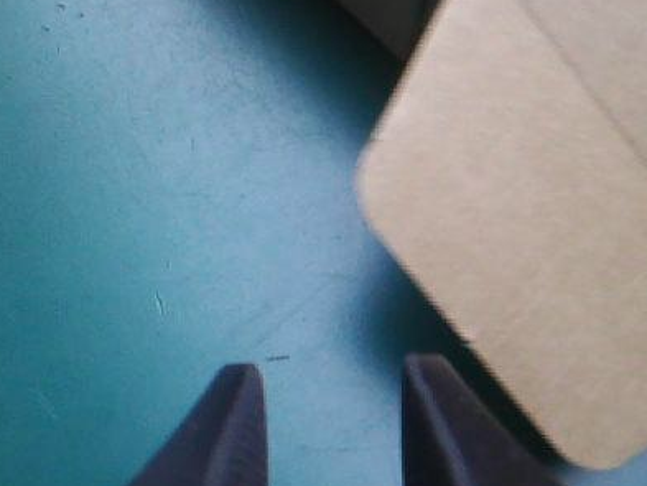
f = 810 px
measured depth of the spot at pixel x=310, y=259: 0.326 m
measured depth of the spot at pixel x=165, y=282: 0.322 m
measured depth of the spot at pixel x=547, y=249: 0.237 m
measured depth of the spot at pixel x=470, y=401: 0.100 m
